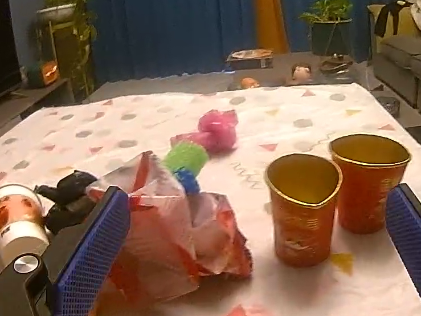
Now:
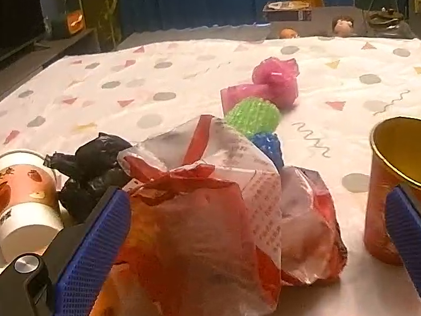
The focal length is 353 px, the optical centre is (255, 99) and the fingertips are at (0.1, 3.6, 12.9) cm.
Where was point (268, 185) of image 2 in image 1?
[178, 206]
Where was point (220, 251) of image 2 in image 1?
[156, 252]
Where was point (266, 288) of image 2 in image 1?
[190, 278]
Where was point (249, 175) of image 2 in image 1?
[164, 200]
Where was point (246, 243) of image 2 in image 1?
[172, 246]
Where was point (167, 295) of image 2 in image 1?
[126, 284]
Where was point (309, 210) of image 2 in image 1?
[213, 221]
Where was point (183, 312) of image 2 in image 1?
[137, 295]
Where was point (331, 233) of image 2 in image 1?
[230, 238]
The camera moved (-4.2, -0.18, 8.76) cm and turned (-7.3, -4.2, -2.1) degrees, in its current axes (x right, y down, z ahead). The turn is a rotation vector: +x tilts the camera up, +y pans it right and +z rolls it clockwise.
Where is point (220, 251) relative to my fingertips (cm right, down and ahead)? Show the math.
In image 1: (156, 252)
Lens distortion: too large to triangulate
Estimated depth ≈ 14.8 cm
Right of the camera ≈ -1.6 cm
Down from the camera ≈ 6.8 cm
From the fingertips = (right, down, depth) - fingertips = (-1.6, 6.8, 14.8) - (0.1, 3.6, 12.9) = (-1.7, 3.2, 1.9) cm
Between the fingers? no
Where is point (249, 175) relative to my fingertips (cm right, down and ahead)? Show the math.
In image 1: (164, 200)
Lens distortion: too large to triangulate
Estimated depth ≈ 14.6 cm
Right of the camera = (x - centre x) · depth / focal length = (249 - 255) · 14.6 / 353 = -0.2 cm
Down from the camera = (y - centre y) · depth / focal length = (175 - 99) · 14.6 / 353 = 3.1 cm
From the fingertips = (right, down, depth) - fingertips = (-0.2, 3.1, 14.6) - (0.1, 3.6, 12.9) = (-0.3, -0.5, 1.7) cm
Between the fingers? no
